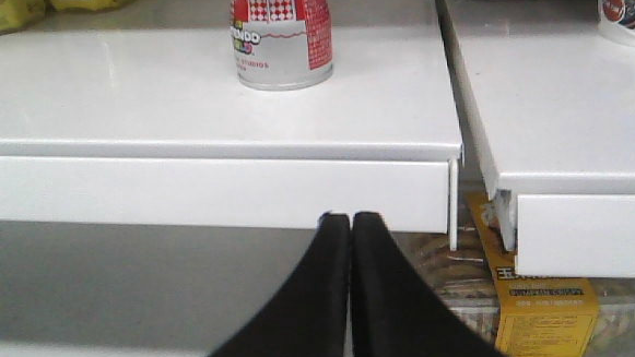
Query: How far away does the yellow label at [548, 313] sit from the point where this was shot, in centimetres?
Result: Roughly 41 centimetres from the viewpoint.
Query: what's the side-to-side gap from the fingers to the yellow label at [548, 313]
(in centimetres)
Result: 15 centimetres to the right, roughly.
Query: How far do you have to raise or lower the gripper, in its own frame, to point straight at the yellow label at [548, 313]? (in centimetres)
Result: Move the gripper 22 centimetres down.
